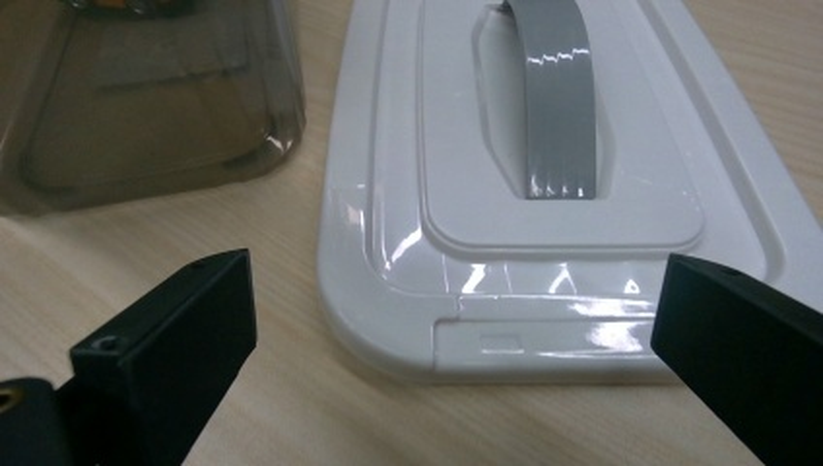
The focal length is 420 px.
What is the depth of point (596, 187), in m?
0.152
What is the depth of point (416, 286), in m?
0.134
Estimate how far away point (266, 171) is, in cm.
17.1
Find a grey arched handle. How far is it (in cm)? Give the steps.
Location: (561, 146)
Edges: (526, 102), (593, 93)
Span in the image = sqrt((593 - 526)^2 + (102 - 93)^2) = 68 px
Physical span: about 2.5 cm
Depth = focal length * physical span / span in the image = 420 * 2.5 / 68 = 15.4 cm
